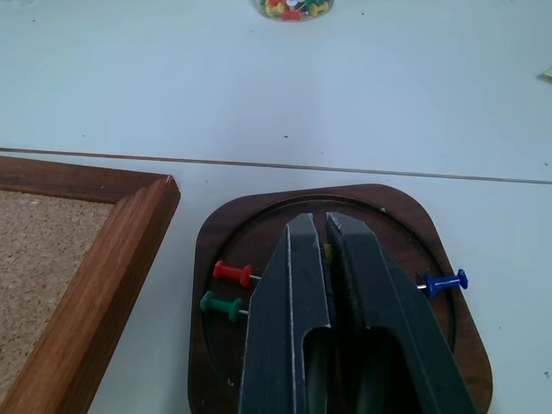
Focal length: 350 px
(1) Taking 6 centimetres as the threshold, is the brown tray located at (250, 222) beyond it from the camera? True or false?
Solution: true
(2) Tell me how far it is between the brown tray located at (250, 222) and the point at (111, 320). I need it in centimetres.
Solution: 6.3 centimetres
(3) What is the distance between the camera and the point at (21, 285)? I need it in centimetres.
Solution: 13.1 centimetres
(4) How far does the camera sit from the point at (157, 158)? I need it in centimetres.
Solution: 17.9 centimetres
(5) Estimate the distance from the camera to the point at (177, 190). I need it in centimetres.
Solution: 16.1 centimetres
